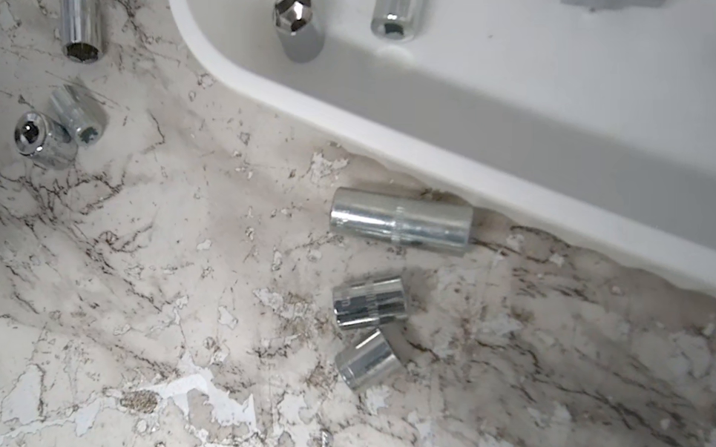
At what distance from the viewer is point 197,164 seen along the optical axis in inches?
8.22

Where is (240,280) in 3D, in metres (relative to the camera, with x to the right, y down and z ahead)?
(-0.049, 0.022, 0.198)

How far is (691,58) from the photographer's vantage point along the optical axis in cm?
19.2

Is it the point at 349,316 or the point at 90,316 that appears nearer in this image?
the point at 349,316

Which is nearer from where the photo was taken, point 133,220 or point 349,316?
point 349,316

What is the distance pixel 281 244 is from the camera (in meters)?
0.199

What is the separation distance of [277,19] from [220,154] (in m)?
0.053

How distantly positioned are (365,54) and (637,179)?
10.1cm

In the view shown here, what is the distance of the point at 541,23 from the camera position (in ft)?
0.656

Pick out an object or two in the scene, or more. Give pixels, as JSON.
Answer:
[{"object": "white storage box", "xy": [540, 163]}]

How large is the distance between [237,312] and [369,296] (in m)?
0.055

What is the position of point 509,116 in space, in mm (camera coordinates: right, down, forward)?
(50, -33, 195)

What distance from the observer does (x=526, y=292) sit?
18.6 centimetres

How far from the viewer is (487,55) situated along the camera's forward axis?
200 millimetres

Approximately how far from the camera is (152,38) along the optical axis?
223 mm

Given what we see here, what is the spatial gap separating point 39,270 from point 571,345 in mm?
221

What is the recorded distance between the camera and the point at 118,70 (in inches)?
8.75
